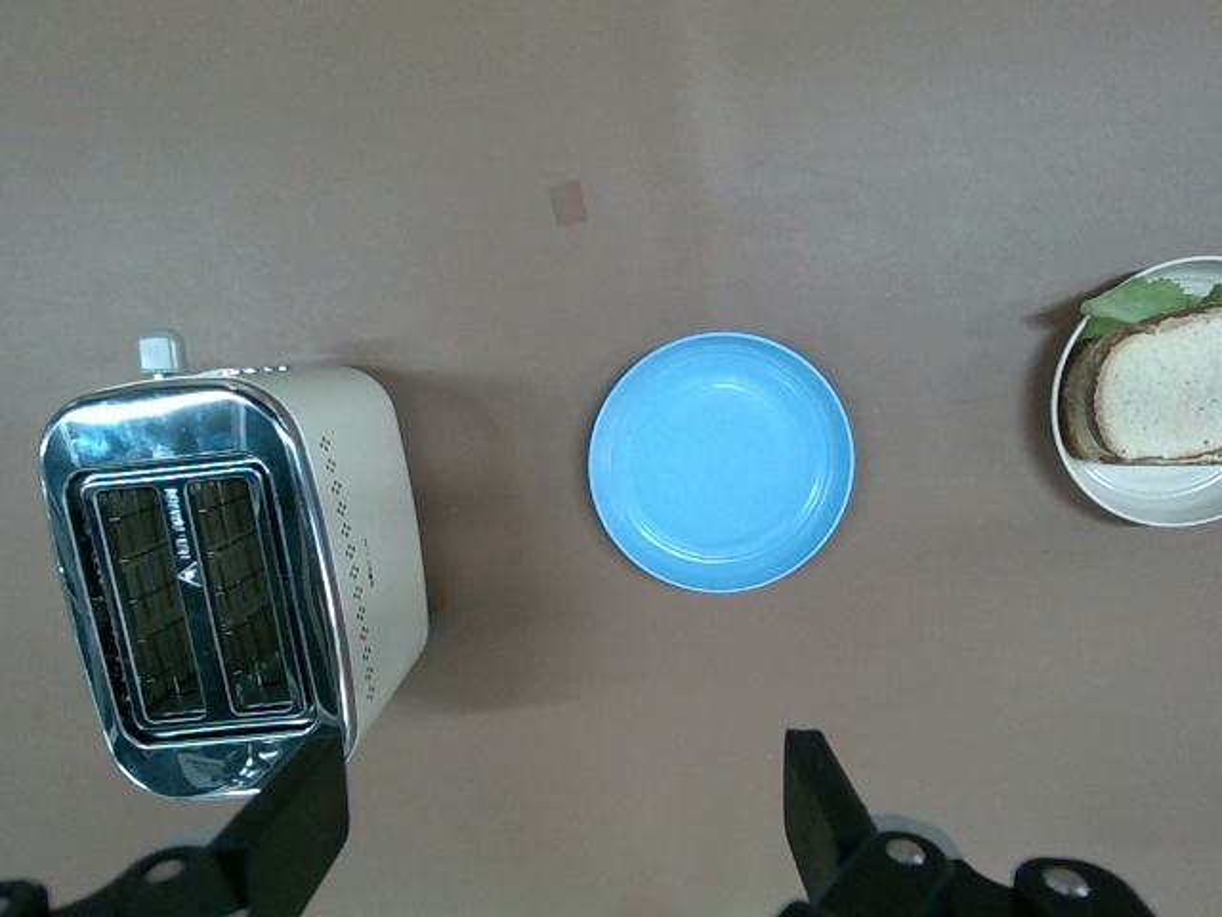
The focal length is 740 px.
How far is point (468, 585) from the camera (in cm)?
60.2
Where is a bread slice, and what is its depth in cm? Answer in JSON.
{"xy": [1142, 386], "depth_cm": 51.7}
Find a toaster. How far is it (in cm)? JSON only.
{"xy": [231, 511], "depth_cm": 42.7}
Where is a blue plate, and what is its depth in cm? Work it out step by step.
Pixel: (722, 438)
Endpoints: (589, 462), (852, 462)
Apparent size = 852 - 589 = 263 px
Actual size: about 19.9 cm
Distance = focal length * actual size / apparent size = 740 * 19.9 / 263 = 56.0 cm
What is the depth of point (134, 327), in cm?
57.1
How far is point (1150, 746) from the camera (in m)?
0.616
